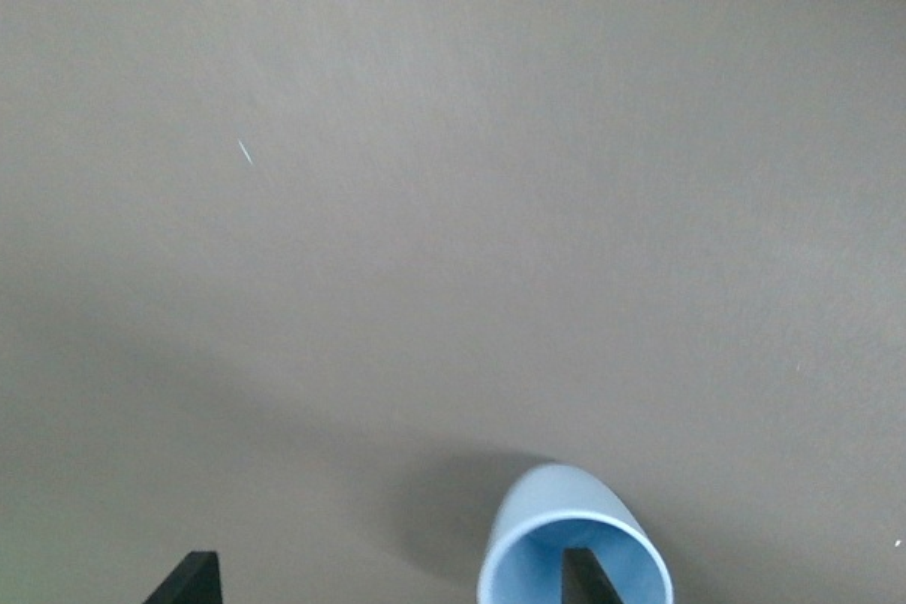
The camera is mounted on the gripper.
Compute the distance between the fingertips and the light blue cup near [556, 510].
Answer: 0.109 m.
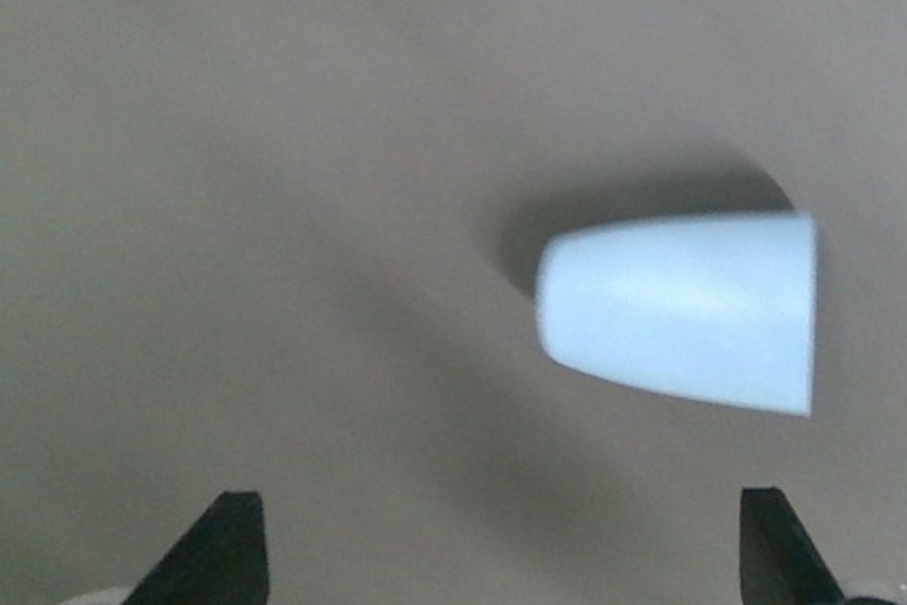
Compute the distance between the fingertips and the light blue cup.
Answer: 0.150 m.
